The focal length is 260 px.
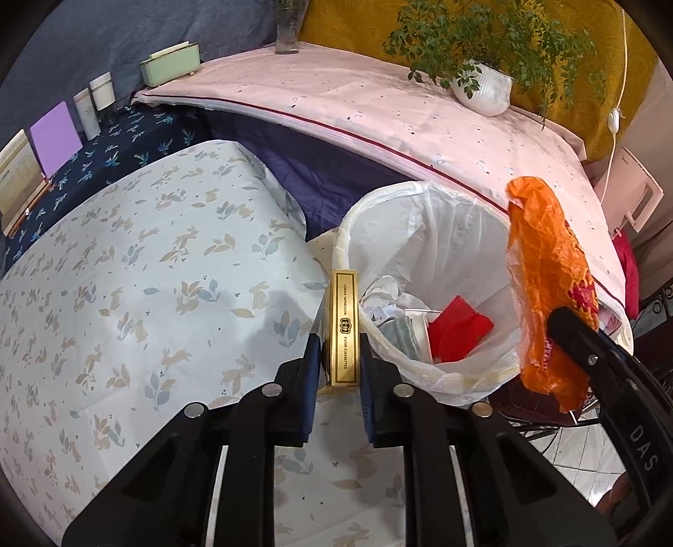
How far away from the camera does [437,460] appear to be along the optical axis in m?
0.049

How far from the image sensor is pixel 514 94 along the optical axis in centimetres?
54.5

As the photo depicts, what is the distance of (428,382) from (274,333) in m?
0.123

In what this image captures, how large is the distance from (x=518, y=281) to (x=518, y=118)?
81.9 cm

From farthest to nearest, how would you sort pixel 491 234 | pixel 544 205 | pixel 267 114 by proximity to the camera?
pixel 267 114
pixel 491 234
pixel 544 205

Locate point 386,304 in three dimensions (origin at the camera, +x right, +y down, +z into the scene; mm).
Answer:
(82, 52, 429)

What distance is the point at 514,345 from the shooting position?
19.8cm

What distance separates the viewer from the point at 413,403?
0.071 metres

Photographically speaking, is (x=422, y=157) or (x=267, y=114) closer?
(x=422, y=157)

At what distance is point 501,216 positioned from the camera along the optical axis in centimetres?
28.4

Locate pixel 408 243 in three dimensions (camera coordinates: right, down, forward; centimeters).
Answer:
(10.3, -4.4, 37.0)

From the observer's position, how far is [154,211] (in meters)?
0.256

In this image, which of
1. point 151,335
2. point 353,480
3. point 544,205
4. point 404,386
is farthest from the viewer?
point 151,335

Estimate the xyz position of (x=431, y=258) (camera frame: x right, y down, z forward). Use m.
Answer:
(0.147, -0.023, 0.390)

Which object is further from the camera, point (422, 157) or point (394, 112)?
point (394, 112)

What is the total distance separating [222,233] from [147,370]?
15.4 centimetres

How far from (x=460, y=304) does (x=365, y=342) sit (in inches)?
10.92

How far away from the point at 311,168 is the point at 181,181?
0.373m

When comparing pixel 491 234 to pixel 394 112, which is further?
pixel 394 112

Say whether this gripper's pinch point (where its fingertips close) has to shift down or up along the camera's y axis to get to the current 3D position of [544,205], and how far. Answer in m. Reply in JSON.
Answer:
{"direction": "up", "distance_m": 0.075}

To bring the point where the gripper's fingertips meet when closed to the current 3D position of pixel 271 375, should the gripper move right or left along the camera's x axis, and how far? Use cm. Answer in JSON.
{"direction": "left", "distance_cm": 4.9}

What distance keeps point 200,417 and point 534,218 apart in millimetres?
179

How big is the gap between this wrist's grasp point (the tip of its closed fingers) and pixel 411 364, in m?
0.076

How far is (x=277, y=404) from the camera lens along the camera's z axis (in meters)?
0.074

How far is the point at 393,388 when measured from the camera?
3.20 inches

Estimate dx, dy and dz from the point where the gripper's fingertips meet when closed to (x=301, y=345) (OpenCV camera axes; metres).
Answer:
(-0.027, 0.020, 0.060)

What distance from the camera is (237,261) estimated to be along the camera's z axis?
0.749 ft
